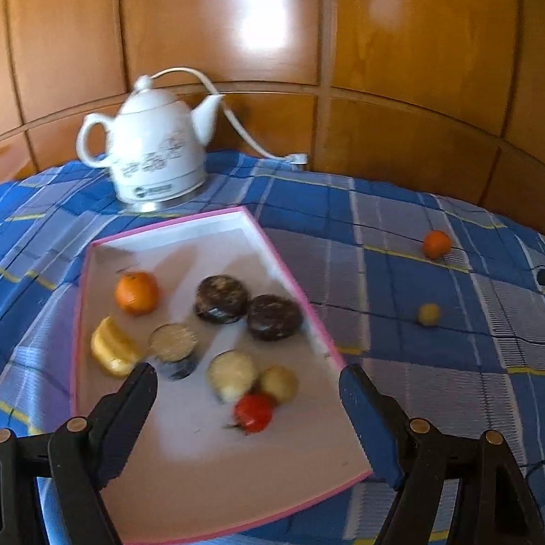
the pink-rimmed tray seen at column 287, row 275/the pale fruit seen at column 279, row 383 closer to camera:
pale fruit
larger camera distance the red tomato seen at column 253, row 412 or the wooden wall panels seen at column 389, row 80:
wooden wall panels
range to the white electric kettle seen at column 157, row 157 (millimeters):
336
